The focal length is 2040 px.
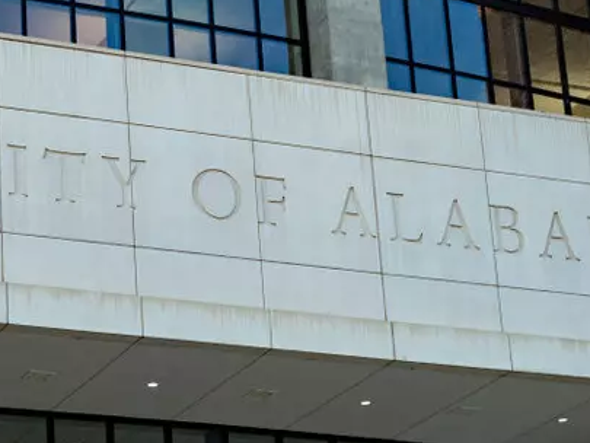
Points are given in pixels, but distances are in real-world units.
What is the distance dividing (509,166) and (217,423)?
4960 millimetres

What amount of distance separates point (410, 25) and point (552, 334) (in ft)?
18.4

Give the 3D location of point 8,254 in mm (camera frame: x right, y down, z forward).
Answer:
(-3182, 361, 22502)

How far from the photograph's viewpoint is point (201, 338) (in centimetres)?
2295

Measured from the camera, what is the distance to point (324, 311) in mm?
24104

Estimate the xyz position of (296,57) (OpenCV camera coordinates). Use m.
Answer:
(0.02, -2.24, 28.12)

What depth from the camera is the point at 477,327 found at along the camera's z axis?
82.3ft

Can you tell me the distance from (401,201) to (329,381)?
2408 mm

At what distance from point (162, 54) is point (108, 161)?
3798mm

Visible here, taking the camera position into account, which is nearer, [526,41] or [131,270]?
[131,270]

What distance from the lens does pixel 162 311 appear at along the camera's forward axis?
22842 mm

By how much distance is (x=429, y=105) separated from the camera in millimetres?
26087

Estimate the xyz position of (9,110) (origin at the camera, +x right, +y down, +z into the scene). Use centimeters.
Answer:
(-326, -128, 2321)

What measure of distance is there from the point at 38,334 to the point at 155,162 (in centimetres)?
274

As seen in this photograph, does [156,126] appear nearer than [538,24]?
Yes

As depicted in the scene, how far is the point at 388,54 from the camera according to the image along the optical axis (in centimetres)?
2851

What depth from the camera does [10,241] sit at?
2257 cm

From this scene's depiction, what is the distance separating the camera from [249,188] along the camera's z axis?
2428cm

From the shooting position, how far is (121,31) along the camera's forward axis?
26982 millimetres

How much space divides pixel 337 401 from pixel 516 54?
6786 millimetres
